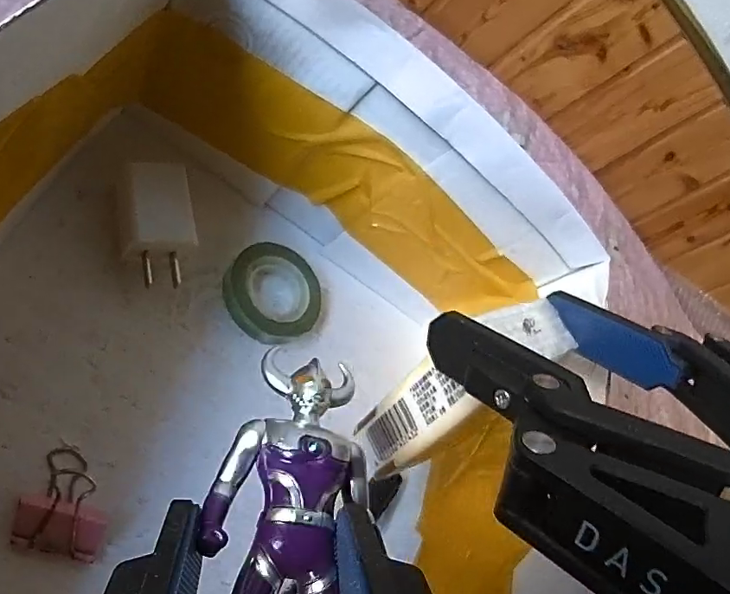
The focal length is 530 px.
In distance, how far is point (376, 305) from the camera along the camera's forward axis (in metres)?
0.293

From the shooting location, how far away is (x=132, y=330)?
203 millimetres

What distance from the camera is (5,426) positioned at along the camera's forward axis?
15.7 cm

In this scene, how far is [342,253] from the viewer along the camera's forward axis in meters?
0.279

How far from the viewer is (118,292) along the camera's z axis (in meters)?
0.205

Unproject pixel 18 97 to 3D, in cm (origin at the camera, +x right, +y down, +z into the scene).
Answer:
(-9.2, -6.0, 11.9)

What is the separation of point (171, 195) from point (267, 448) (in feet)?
0.454

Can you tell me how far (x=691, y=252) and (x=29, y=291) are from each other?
2.459ft

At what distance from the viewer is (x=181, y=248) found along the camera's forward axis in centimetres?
21.6

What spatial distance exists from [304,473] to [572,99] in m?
0.552

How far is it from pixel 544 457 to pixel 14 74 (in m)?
0.150

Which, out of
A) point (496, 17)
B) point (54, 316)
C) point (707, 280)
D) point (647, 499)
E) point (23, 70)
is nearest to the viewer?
point (647, 499)

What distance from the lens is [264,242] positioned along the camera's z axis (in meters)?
0.251

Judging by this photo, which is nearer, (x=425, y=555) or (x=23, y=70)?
(x=23, y=70)

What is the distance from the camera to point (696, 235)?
61.8 cm

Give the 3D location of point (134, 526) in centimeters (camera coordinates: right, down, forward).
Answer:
(-8.5, 8.6, 17.3)

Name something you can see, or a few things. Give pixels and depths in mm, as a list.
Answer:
- open box (411, 91): 200 mm

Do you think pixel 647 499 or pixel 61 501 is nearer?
pixel 647 499
